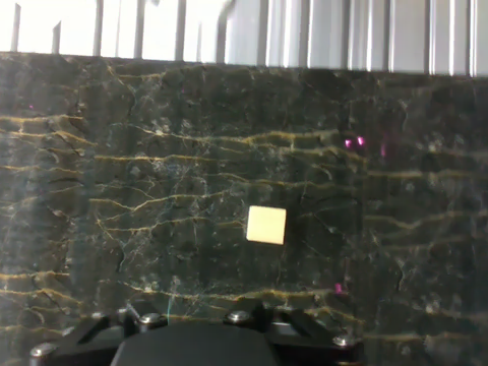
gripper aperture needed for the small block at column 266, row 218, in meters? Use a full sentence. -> The small block at column 266, row 218 is approximately 0.032 m in width.
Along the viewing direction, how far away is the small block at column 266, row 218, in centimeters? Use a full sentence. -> In camera coordinates, the small block at column 266, row 218 has a depth of 40.4 cm.
